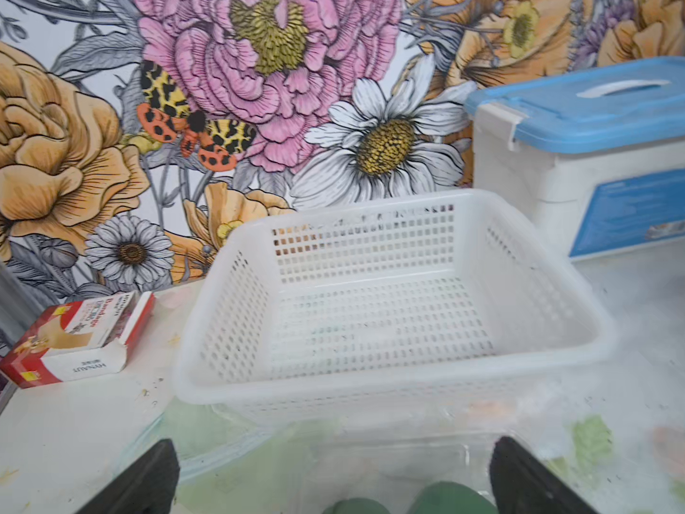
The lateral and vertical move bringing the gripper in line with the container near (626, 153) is 30.6 centimetres right and 4.4 centimetres up.
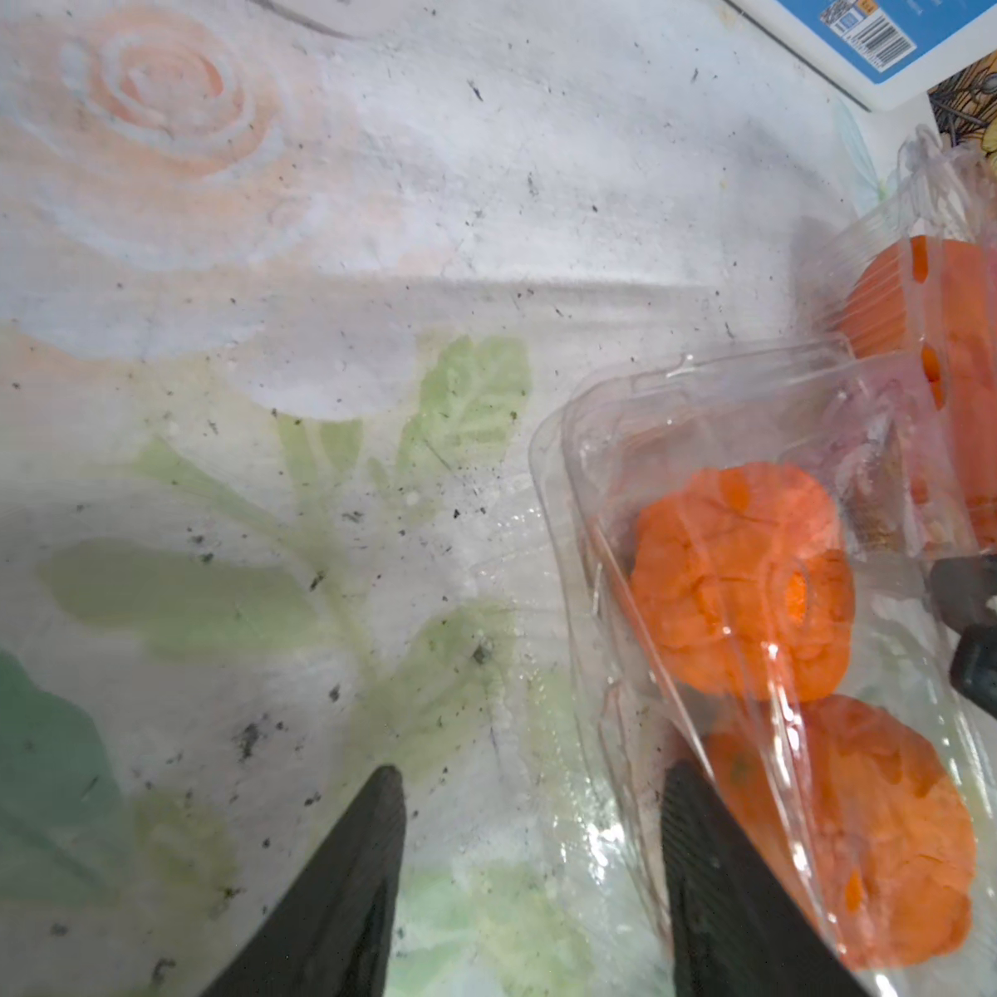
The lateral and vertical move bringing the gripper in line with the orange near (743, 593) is 4.7 centimetres right and 0.7 centimetres up.
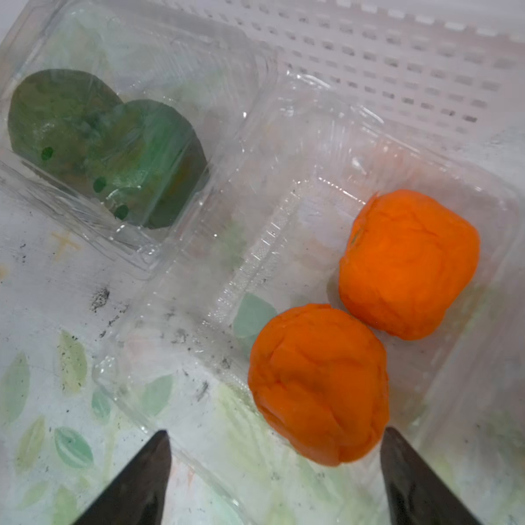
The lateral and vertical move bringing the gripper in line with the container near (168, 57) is 8.9 centimetres left and 12.8 centimetres up.
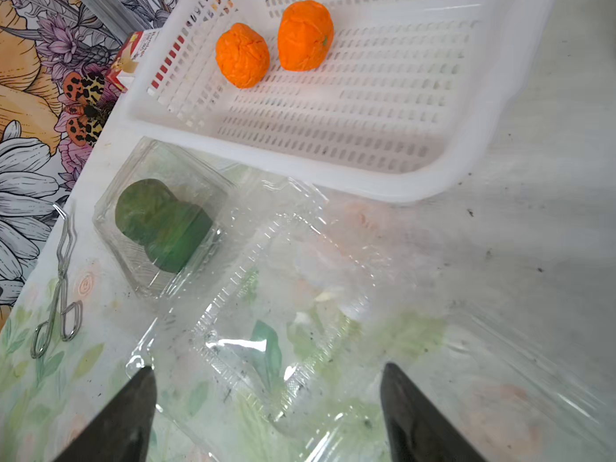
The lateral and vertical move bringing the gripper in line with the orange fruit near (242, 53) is 3.1 centimetres left and 8.2 centimetres up.
